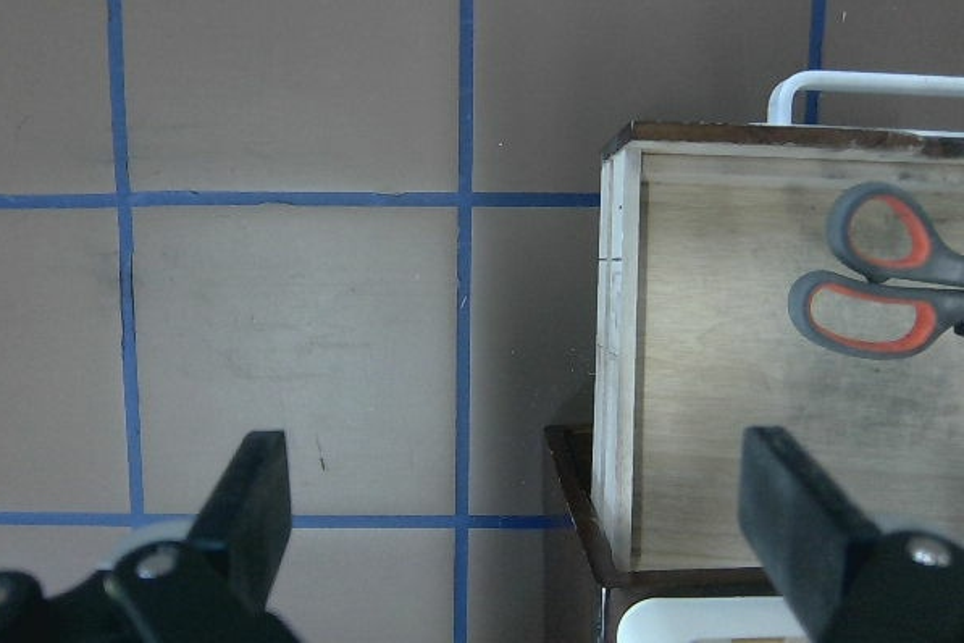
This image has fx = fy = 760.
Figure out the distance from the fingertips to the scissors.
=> Approximately 31.4 cm.
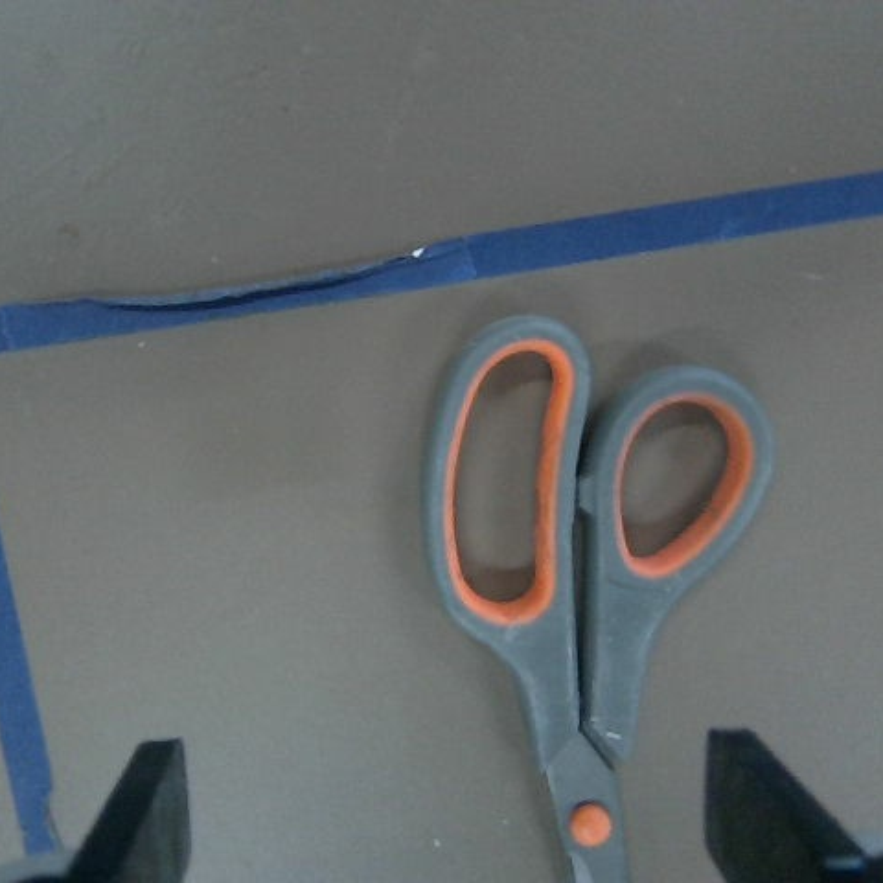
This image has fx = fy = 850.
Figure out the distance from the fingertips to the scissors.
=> Approximately 5.6 cm.
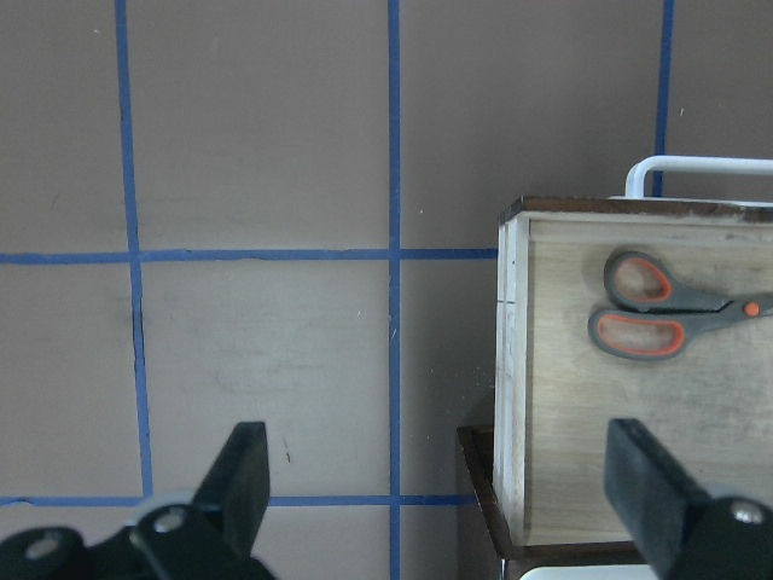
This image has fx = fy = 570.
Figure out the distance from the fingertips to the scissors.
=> Approximately 31.5 cm.
